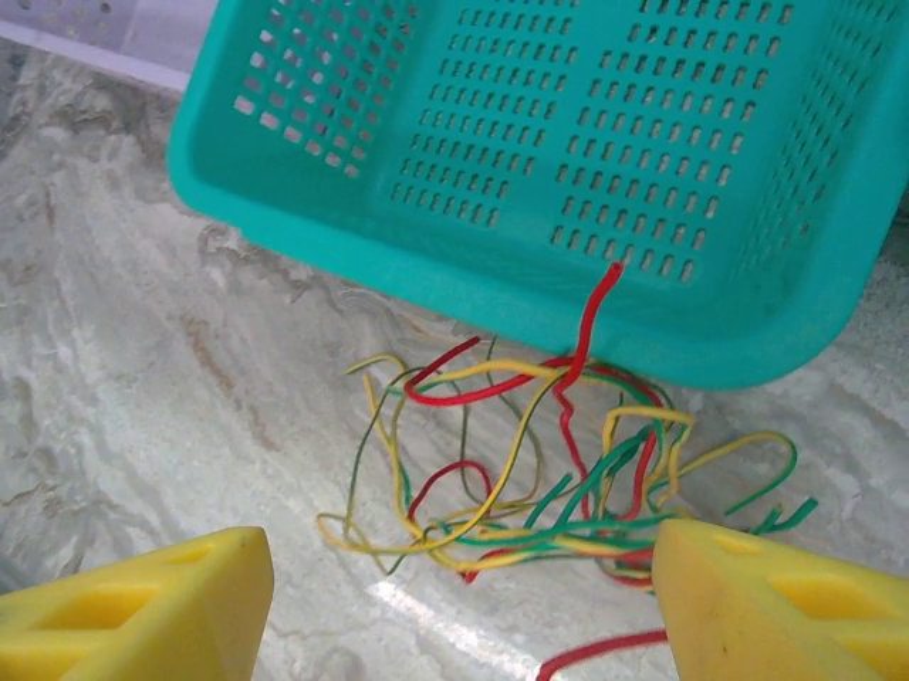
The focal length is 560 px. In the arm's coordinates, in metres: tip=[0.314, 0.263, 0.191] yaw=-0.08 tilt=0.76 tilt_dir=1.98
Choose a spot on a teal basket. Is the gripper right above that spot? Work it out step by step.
Teal basket: pixel (568, 158)
Going straight down, the gripper lands at: (621, 492)
Error right in the image ~ -0.010 m
Error up in the image ~ 0.161 m
Image right, in the arm's axes = (cos(yaw), sin(yaw)) = (cos(-0.08), sin(-0.08)) = (0.997, -0.080)
Image up, in the arm's axes = (-sin(yaw), cos(yaw)) = (0.080, 0.997)
Move = error right * image right + error up * image up = -0.010 * (0.997, -0.080) + 0.161 * (0.080, 0.997) = (0.003, 0.161) m
New position = tip + move = (0.314, 0.263) + (0.003, 0.161) = (0.317, 0.424) m
Distance to move = sqrt(0.003**2 + 0.161**2) = 0.161 m
Lined up (within 0.02 m)? 0.161 >= 0.02, so no
